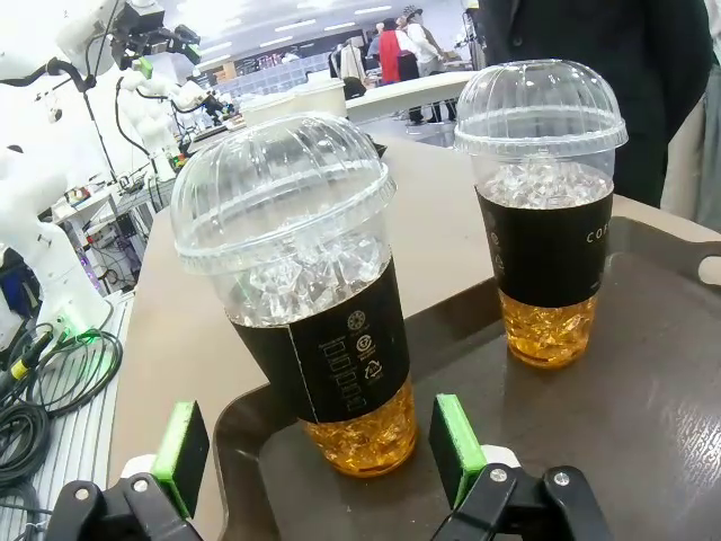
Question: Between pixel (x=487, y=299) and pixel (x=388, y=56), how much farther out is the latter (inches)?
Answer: 202.8 inches

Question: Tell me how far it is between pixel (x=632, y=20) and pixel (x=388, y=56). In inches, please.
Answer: 232.7 inches

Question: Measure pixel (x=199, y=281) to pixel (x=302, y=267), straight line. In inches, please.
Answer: 16.5 inches

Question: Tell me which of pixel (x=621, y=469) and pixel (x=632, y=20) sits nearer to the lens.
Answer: pixel (x=621, y=469)

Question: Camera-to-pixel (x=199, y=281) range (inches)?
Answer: 19.6 inches

